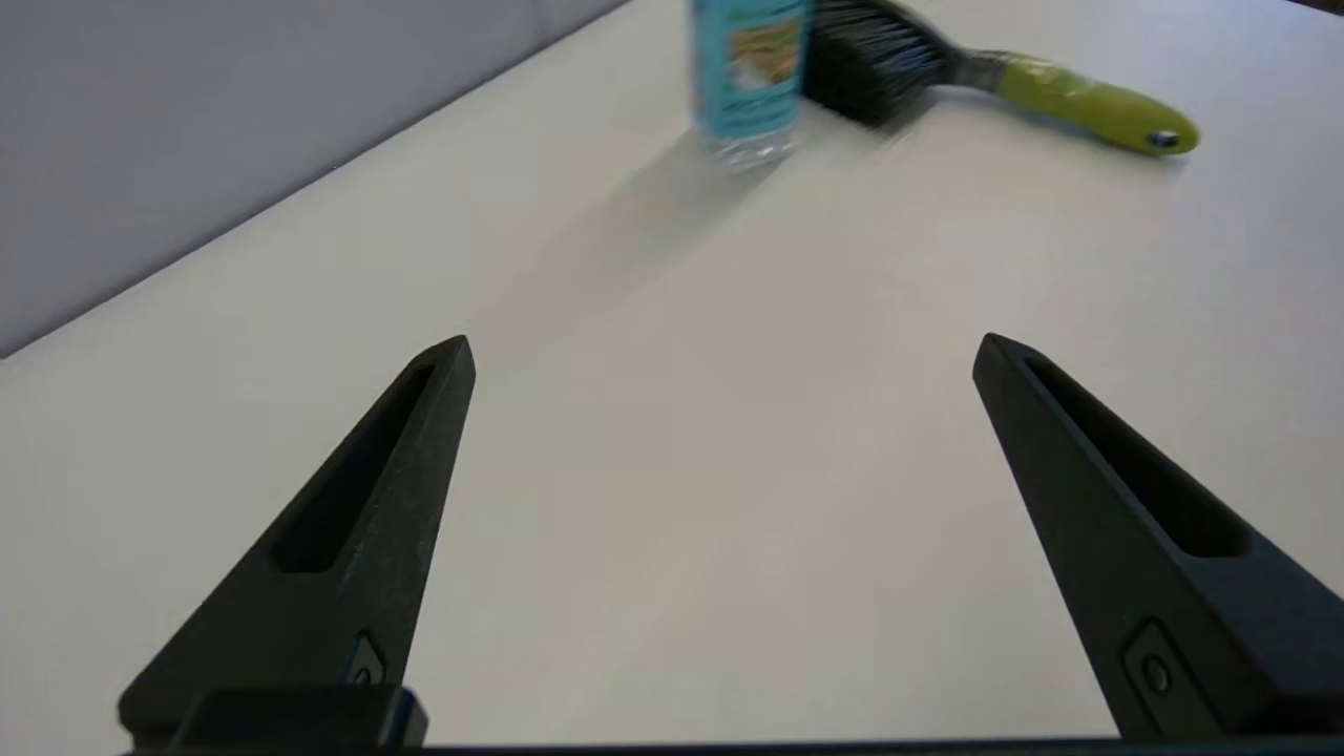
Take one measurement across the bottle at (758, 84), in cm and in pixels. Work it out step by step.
True size ≈ 6.0 cm
Edges: (691, 84), (800, 84)
Apparent size = 800 - 691 = 109 px
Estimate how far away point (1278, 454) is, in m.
0.291
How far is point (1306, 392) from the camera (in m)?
0.307
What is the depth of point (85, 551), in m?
0.284
